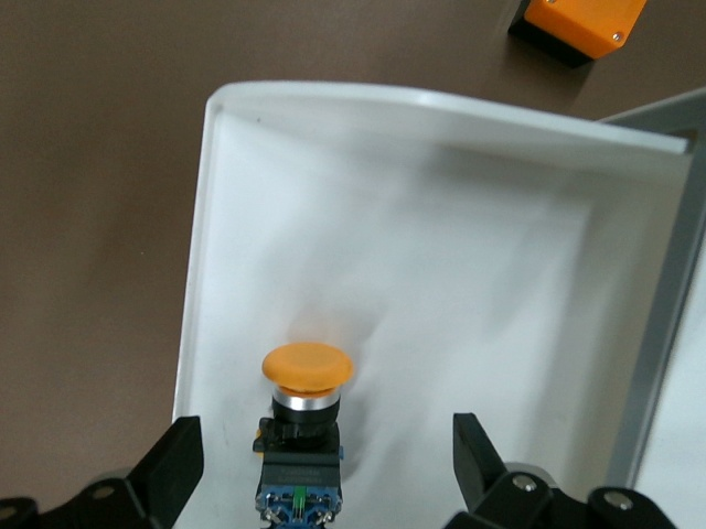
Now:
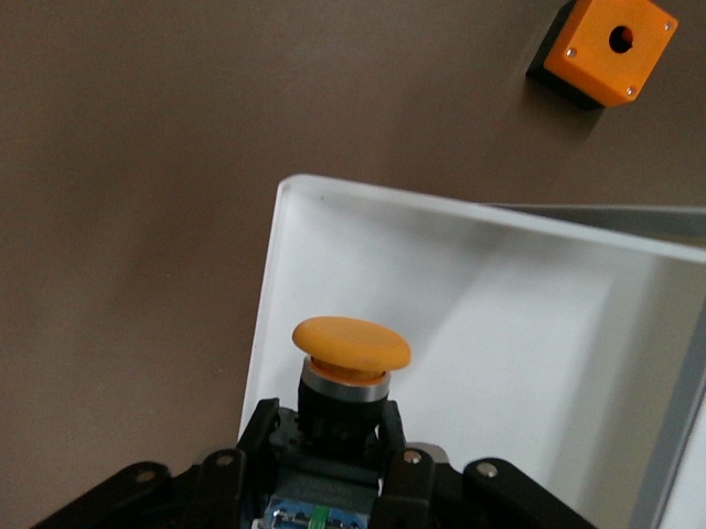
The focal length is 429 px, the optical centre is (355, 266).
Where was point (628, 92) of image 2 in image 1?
[615, 38]
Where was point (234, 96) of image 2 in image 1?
[203, 64]
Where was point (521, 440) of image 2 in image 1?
[500, 395]
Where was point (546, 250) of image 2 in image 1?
[516, 175]
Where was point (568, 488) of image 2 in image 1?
[558, 450]
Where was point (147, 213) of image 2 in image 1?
[118, 189]
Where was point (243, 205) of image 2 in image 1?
hidden
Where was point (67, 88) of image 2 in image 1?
[31, 61]
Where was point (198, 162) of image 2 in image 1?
[168, 134]
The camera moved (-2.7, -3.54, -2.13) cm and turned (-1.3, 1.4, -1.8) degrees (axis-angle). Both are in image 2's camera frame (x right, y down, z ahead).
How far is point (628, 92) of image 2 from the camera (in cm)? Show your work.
Same point in image 1: (615, 38)
Lens distortion: small
Corrected for the turn = (615, 38) rotated by (1.3, -1.4, 1.8) degrees = (611, 37)
Shift in y = 37 - 92 = -55 px
Pixels from centre = 37 - 266 = -229 px
Depth = (focal length · move down - pixels from centre · move ahead) / shift = (429 · (-3.54) - (-229) · (-2.13)) / (-55) = (-1518.66 - 487.77) / (-55) = -2006.43 / (-55) = 36.5 cm
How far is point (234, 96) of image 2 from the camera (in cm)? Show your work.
Same point in image 1: (203, 64)
Lens distortion: small
Corrected for the turn = (203, 64) rotated by (1.3, -1.4, 1.8) degrees = (196, 45)
Shift in y = 45 - 96 = -51 px
Pixels from centre = 45 - 266 = -221 px
Depth = (focal length · move down - pixels from centre · move ahead) / shift = (429 · (-3.54) - (-221) · (-2.13)) / (-51) = (-1518.66 - 470.73) / (-51) = -1989.39 / (-51) = 39.0 cm
